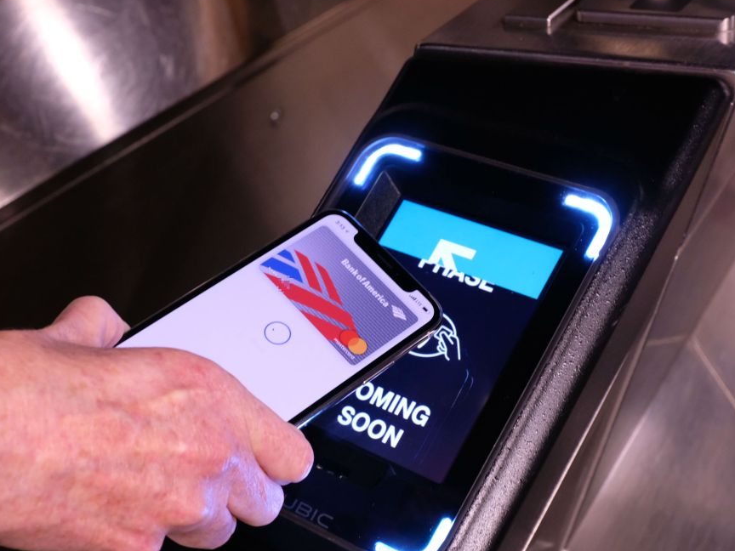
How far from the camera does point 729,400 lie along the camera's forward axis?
1.02 meters

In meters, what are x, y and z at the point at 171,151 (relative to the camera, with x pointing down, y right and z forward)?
(-0.13, -0.21, 1.09)

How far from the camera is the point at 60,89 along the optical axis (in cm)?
104

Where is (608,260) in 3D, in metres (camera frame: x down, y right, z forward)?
(-0.01, 0.13, 0.57)

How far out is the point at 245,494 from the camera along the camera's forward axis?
498 mm

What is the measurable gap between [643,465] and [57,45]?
71 centimetres

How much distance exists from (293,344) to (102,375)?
4.8 inches

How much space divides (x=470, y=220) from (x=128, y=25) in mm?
657

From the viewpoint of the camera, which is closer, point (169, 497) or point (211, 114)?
point (169, 497)

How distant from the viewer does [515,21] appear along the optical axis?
0.72 meters

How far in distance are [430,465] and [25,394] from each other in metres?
0.21

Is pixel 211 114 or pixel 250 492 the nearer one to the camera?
pixel 250 492

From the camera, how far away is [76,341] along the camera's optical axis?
51 centimetres

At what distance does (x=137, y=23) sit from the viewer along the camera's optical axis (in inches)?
44.6

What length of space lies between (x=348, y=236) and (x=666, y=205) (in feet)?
0.59

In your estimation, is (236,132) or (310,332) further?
(236,132)

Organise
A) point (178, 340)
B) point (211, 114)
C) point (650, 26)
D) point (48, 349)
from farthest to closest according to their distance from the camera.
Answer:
point (211, 114) → point (650, 26) → point (178, 340) → point (48, 349)

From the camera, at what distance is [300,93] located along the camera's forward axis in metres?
1.27

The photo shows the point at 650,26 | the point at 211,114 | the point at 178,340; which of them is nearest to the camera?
the point at 178,340

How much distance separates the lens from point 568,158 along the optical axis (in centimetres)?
61

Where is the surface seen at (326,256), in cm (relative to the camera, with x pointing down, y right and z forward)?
(-1, -2, 58)

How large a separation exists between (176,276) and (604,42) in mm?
631

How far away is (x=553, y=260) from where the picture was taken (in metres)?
0.58
